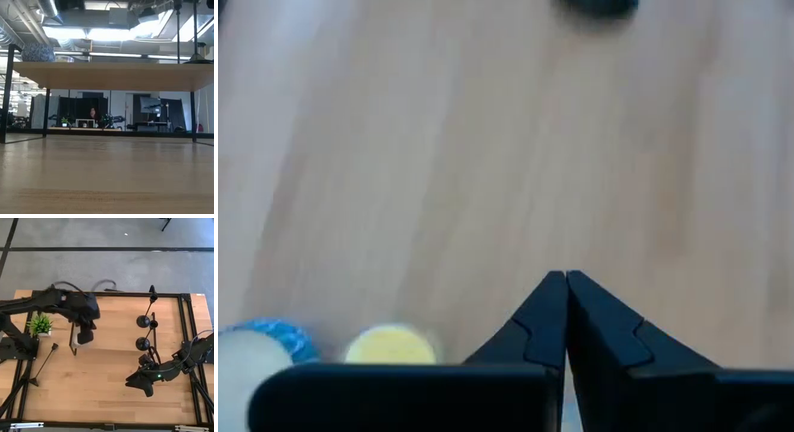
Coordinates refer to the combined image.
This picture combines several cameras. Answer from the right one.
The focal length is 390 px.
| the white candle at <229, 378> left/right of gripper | left |
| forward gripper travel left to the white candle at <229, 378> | 5 centimeters |
